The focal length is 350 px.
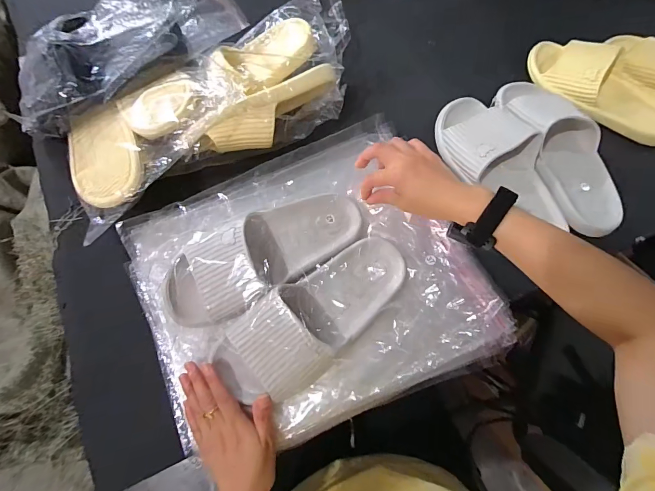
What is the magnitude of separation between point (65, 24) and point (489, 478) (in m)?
1.524

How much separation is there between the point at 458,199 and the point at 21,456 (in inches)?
32.22

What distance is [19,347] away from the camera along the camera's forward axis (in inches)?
28.41

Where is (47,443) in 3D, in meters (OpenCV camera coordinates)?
(-0.491, 0.347, 0.615)

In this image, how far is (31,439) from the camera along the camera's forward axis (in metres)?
0.614

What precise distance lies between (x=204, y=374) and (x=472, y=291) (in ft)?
1.071

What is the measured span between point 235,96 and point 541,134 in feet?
1.401

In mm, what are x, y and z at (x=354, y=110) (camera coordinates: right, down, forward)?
(43, -218, 567)

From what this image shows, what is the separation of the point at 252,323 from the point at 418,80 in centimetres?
50.5

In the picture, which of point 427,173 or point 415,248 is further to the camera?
point 415,248

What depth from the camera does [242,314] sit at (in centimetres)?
39.6

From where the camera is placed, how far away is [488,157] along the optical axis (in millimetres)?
496

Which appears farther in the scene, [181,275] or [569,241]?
[181,275]

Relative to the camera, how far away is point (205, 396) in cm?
39.8

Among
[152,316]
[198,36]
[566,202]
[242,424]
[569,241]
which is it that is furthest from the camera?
[198,36]

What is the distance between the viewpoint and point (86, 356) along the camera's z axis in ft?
1.478

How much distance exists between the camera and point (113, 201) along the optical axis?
0.444 m

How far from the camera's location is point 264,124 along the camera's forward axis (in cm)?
48.2

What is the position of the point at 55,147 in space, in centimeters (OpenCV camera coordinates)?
(-39.6, -14.3, 51.1)

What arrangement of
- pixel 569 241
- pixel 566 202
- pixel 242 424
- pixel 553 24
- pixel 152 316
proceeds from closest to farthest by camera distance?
pixel 569 241 < pixel 242 424 < pixel 152 316 < pixel 566 202 < pixel 553 24

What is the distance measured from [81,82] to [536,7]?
78.6 cm

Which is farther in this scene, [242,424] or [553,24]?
[553,24]

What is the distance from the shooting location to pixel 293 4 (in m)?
0.550
